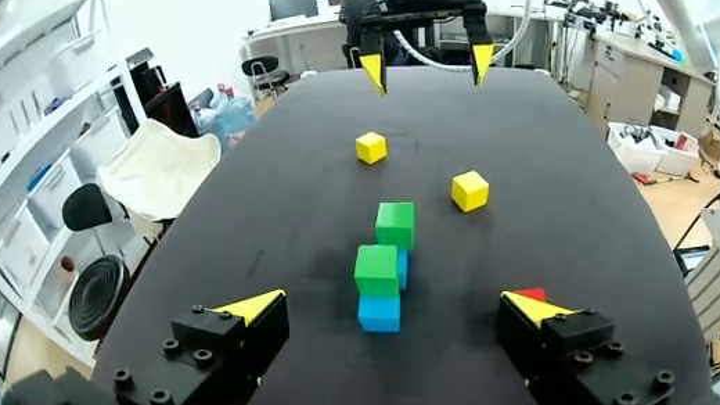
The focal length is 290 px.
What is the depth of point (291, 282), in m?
0.27
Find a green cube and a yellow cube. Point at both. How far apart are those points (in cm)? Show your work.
Green cube: at (395, 223), depth ≈ 24.1 cm
Yellow cube: at (468, 186), depth ≈ 31.0 cm
Difference in the image plane ≈ 8.7 cm
Depth difference = 31.0 - 24.1 = 6.9 cm
Distance = √(difference in the image plane² + depth difference²) = √(8.7² + 6.9²) = 11.1 cm
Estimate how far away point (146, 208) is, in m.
0.87
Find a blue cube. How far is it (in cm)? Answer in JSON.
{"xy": [380, 311], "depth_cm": 21.0}
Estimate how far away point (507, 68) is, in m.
0.69
